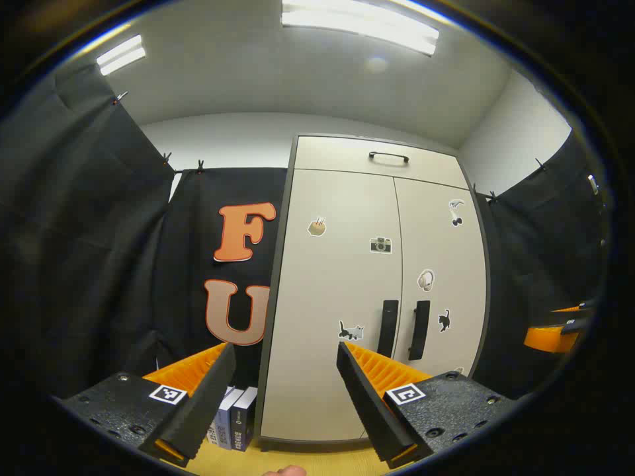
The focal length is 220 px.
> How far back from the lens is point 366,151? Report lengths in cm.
About 55.6 cm from the camera.
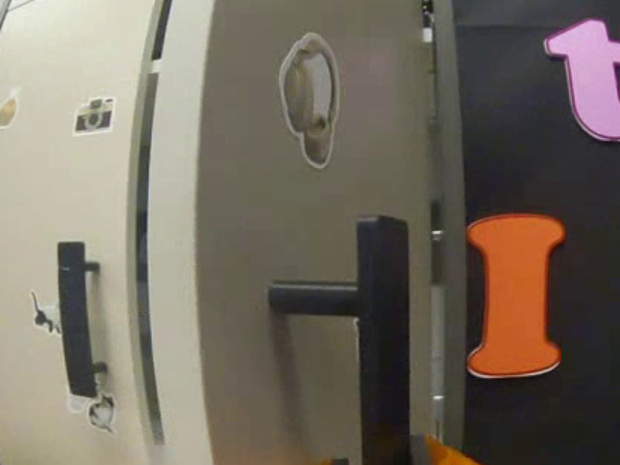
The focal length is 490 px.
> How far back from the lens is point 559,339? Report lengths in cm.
About 69.6 cm from the camera.
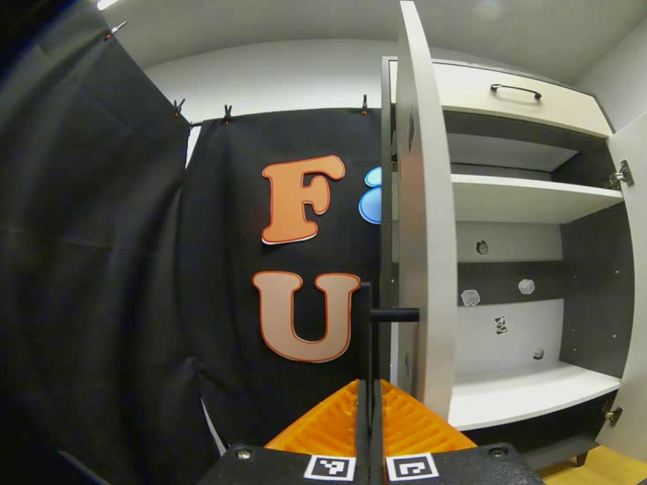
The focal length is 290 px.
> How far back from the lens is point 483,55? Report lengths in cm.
About 155.3 cm from the camera.
